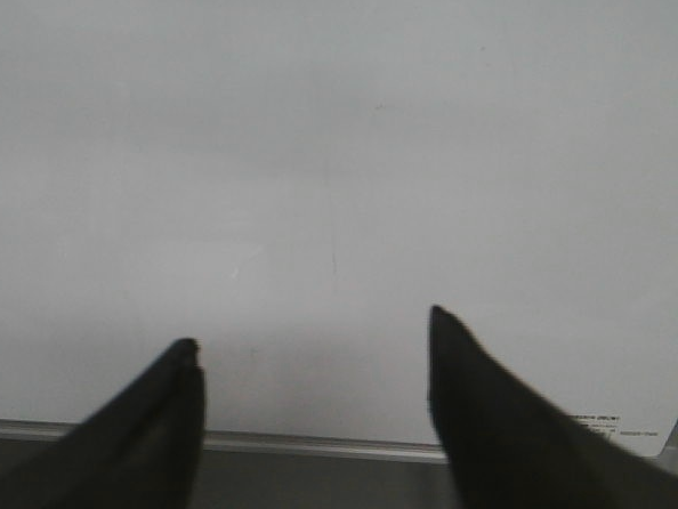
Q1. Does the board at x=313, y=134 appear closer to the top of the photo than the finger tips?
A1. yes

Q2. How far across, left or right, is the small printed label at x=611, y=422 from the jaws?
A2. right 20 cm

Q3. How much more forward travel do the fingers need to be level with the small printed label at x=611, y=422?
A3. 21 cm

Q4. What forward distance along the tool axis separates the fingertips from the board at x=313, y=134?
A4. 19 cm

